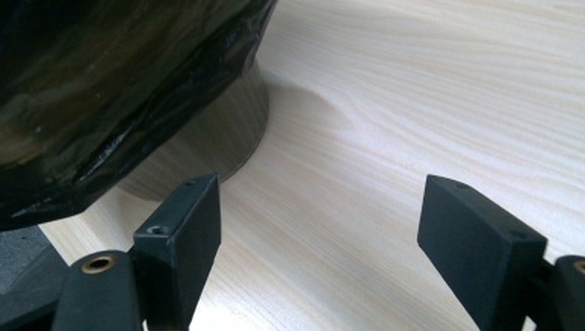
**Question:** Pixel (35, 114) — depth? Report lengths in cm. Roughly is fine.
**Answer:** Pixel (35, 114) sits about 11 cm away.

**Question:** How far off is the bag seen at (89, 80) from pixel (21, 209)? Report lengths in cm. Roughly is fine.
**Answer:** ~7 cm

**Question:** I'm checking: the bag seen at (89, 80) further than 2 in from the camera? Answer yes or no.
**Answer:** yes

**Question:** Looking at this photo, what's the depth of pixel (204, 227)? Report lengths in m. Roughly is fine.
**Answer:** Looks like 0.09 m.

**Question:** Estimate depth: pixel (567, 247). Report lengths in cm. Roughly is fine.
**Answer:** Roughly 20 cm.

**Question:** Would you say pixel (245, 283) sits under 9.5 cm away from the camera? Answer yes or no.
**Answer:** no

